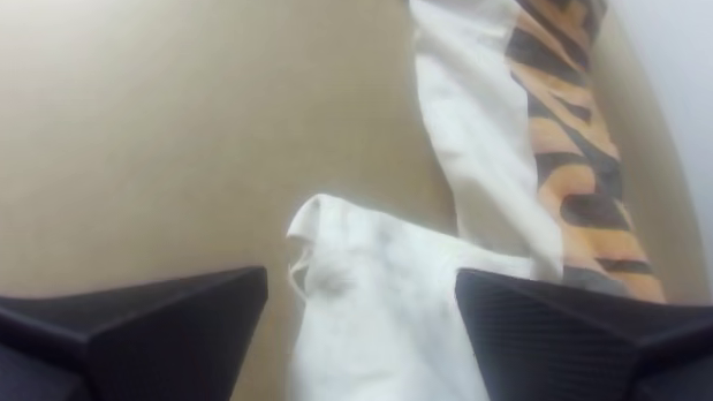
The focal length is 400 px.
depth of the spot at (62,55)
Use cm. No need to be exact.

13 cm.

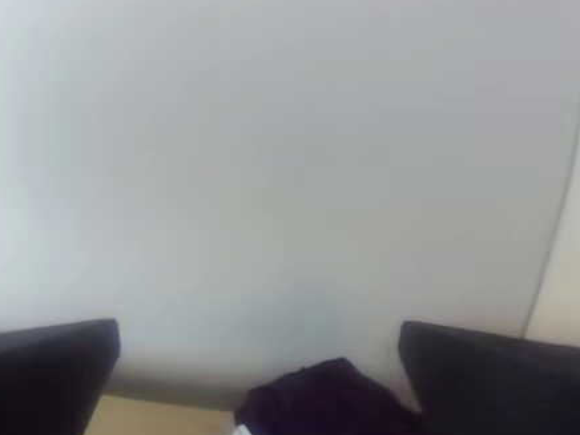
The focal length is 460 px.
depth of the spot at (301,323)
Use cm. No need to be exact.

80 cm.

